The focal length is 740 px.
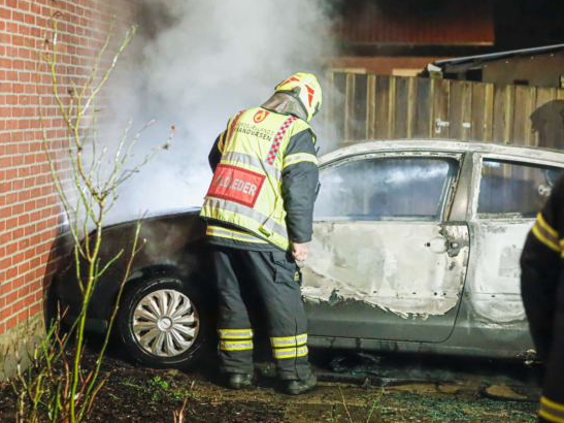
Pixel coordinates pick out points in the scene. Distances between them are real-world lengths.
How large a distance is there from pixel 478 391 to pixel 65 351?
3.04m

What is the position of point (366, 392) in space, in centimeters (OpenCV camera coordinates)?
(56, 119, 488)

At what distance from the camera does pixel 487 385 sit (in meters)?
5.08

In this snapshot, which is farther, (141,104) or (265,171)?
(141,104)

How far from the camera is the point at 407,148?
16.5ft

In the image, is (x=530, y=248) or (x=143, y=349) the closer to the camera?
(x=530, y=248)

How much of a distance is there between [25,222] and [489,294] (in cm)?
317

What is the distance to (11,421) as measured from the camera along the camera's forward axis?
167 inches

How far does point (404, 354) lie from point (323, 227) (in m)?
1.35

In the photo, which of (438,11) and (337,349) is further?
(438,11)

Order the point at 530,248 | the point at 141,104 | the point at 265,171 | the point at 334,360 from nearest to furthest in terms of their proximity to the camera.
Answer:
the point at 530,248
the point at 265,171
the point at 334,360
the point at 141,104

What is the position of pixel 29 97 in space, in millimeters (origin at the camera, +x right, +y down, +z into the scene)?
(-1728, -780, 5061)

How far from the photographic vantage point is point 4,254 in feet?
15.6

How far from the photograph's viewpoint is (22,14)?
16.2ft

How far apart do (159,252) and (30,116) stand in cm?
129

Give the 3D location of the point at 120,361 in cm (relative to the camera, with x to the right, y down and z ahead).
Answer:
(-117, 108, 533)

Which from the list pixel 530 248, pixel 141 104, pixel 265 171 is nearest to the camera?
pixel 530 248

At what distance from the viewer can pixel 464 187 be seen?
499 centimetres

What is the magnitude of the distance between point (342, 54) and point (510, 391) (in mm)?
9630

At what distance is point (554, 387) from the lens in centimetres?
231

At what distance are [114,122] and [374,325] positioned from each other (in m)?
3.59

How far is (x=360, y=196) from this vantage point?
8655 millimetres

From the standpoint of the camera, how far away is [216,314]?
5.19 metres
